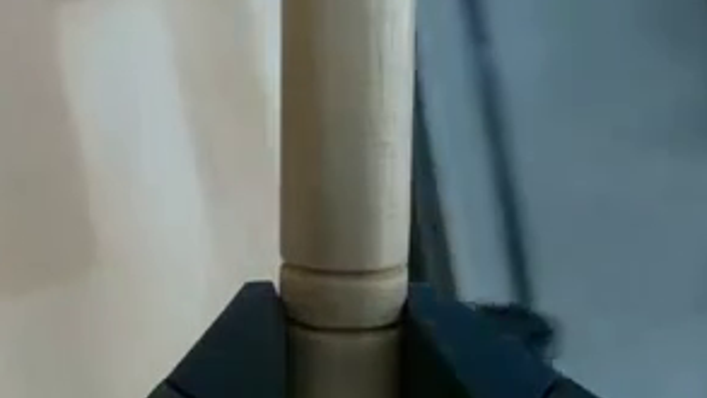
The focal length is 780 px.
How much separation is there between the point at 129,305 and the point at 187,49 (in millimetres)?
100

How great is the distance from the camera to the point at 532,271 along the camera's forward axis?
1.841 meters

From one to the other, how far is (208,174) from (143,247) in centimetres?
4.0

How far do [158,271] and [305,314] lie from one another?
0.205 m

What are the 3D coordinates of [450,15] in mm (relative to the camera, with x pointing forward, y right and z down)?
(1699, 200, -390)

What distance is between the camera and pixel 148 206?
286 millimetres

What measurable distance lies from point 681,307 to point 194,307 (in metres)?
2.213

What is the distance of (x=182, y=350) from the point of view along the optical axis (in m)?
0.294

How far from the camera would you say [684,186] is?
7.581ft

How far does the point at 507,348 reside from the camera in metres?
0.085

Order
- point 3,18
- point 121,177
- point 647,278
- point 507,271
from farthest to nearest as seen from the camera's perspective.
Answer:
point 647,278
point 507,271
point 121,177
point 3,18

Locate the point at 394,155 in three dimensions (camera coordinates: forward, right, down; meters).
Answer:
(0.095, 0.005, -0.005)

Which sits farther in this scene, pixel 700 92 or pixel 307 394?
pixel 700 92

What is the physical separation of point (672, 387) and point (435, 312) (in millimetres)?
2348

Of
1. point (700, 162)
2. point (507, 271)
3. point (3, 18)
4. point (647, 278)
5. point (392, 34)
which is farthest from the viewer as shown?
point (700, 162)

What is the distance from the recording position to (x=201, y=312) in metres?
0.300

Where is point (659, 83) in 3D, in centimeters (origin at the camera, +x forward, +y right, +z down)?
(224.1, 83.3, -31.8)

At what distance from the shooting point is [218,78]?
0.309 metres

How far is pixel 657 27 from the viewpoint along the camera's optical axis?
224.3 centimetres

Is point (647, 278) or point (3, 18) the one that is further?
point (647, 278)

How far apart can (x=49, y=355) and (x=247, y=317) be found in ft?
0.642

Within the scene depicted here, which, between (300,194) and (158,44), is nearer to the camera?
(300,194)

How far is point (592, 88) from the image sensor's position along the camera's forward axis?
2.031m
